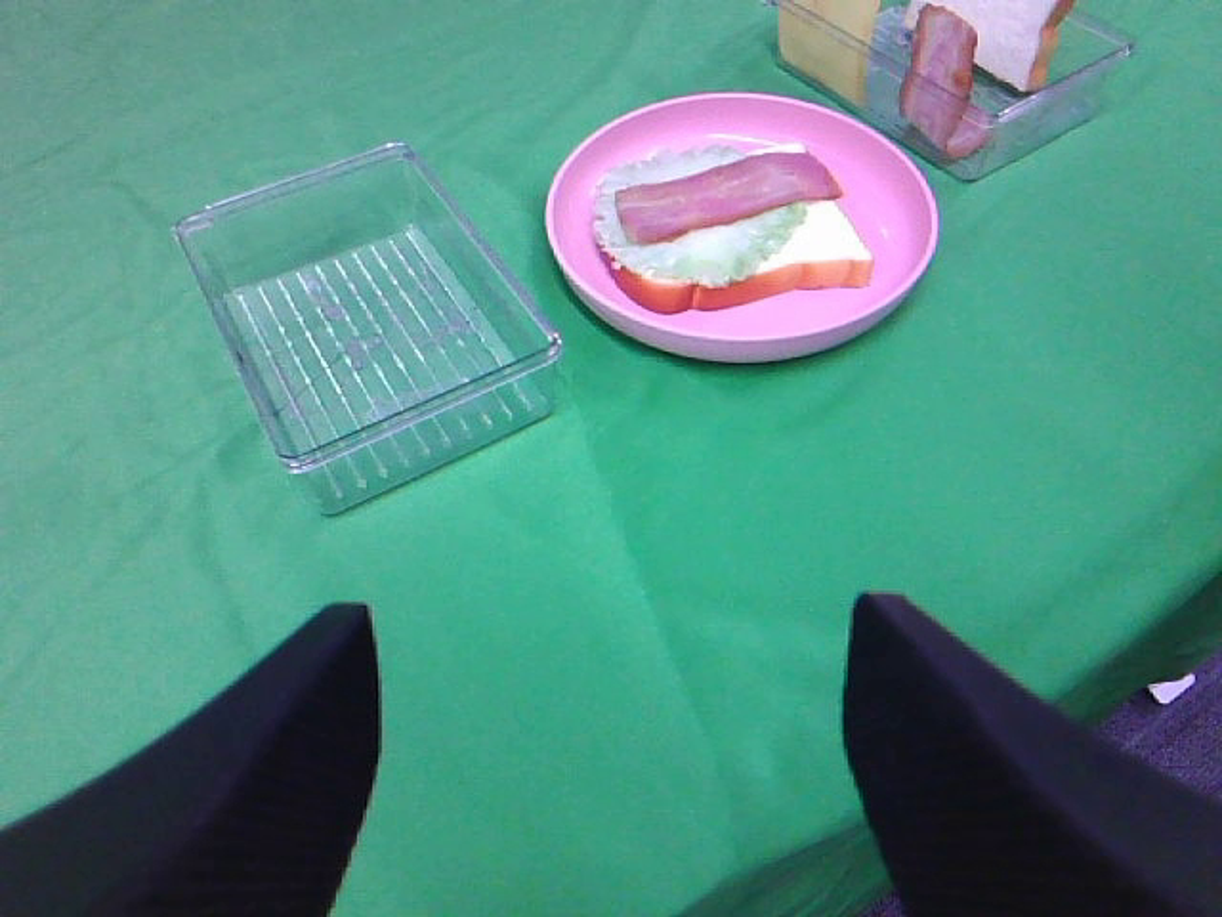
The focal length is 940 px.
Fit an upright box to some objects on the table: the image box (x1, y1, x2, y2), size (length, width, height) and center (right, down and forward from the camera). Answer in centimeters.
clear plastic basket: [176, 143, 561, 514]; [18.9, 13.6, 5.0]; [-12.3, -7.3, 47.4] cm

